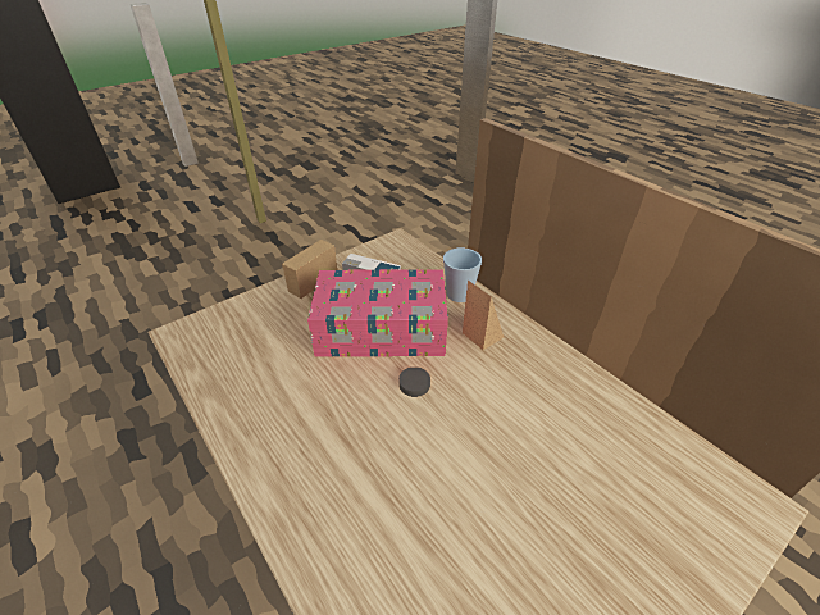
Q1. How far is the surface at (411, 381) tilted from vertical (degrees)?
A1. Approximately 90°.

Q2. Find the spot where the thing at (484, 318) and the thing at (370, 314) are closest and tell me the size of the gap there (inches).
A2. Approximately 1.4 in.

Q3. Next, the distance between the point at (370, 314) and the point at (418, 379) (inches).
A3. Approximately 5.4 in.

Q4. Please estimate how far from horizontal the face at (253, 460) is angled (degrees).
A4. Approximately 0°.

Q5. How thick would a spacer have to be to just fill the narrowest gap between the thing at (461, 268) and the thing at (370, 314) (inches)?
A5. Approximately 0.7 in.

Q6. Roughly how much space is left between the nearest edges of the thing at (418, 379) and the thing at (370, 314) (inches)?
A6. Approximately 1.5 in.

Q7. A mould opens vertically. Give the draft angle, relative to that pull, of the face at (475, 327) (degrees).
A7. Approximately 0°.

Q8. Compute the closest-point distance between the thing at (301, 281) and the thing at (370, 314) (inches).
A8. Approximately 2.1 in.

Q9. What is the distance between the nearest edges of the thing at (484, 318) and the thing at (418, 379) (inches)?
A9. Approximately 4.8 in.

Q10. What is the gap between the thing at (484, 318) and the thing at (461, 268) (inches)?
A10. Approximately 2.5 in.

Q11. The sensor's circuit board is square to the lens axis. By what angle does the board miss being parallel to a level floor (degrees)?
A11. Approximately 49°.

